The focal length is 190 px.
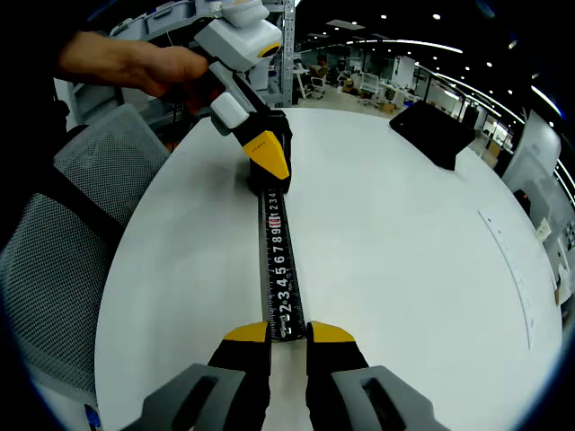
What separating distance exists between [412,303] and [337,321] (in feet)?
0.250

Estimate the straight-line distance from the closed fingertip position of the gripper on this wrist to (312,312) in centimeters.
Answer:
1.7

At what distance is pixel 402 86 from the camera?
3199mm

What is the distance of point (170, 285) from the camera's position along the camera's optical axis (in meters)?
0.142

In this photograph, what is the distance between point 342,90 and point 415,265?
5.244 m

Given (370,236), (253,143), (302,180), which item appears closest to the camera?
(253,143)

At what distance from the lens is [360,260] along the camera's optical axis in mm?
167

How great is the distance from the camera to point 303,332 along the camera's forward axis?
0.360 ft

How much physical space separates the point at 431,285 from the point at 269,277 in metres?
0.161

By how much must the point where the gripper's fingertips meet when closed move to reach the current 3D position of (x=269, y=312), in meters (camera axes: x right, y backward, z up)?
(-0.017, 0.009, 0.007)

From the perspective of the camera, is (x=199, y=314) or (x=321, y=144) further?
(x=321, y=144)

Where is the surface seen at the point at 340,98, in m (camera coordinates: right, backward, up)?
(1.134, -3.402, 2.917)

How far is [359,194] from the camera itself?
0.227 m

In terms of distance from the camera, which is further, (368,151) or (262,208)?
(368,151)

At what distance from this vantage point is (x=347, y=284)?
0.499 ft

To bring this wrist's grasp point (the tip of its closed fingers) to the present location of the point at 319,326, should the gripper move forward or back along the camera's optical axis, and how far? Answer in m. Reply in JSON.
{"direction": "back", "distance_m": 0.030}

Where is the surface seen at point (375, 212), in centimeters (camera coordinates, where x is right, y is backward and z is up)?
(10.1, -20.8, 2.0)

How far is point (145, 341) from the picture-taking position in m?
0.105

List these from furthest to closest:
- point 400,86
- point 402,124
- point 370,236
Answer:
point 400,86, point 402,124, point 370,236

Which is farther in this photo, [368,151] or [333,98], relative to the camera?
[333,98]

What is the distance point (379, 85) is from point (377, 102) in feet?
1.482

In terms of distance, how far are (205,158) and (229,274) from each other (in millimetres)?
224

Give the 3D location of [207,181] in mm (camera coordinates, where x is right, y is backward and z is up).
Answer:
(-113, -239, 65)

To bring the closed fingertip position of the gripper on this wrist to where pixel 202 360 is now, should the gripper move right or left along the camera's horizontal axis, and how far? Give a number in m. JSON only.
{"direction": "left", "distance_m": 0.069}

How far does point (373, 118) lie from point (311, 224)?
50.5 centimetres

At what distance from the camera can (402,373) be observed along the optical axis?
0.100m

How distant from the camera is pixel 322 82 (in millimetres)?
3241
